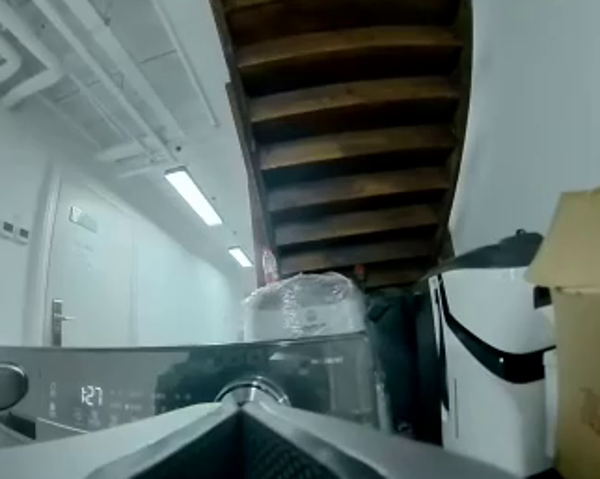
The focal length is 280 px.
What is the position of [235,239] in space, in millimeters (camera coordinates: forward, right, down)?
(4375, -1008, -9)

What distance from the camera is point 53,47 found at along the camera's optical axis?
3.644 ft

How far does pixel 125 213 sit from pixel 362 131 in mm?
2077

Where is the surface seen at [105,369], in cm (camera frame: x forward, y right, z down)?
(22.5, -19.6, 13.4)

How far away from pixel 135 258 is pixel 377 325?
2.133m

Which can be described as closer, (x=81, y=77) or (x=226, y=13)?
(x=226, y=13)

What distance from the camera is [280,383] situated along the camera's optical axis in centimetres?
21.3

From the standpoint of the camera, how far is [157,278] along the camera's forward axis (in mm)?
2655

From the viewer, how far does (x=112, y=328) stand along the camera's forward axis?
1813 millimetres

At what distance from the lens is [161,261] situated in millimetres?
2788

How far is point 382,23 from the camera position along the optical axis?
1.284 m

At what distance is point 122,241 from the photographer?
2.157m

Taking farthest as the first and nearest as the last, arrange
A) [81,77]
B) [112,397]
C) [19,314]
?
1. [81,77]
2. [19,314]
3. [112,397]

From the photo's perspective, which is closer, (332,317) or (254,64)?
(332,317)

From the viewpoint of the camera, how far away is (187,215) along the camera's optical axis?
11.347 ft

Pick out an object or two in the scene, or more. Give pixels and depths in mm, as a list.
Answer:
- dial (246,394): 203 mm

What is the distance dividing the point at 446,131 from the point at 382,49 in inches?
24.99

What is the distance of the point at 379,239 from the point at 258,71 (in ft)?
4.598
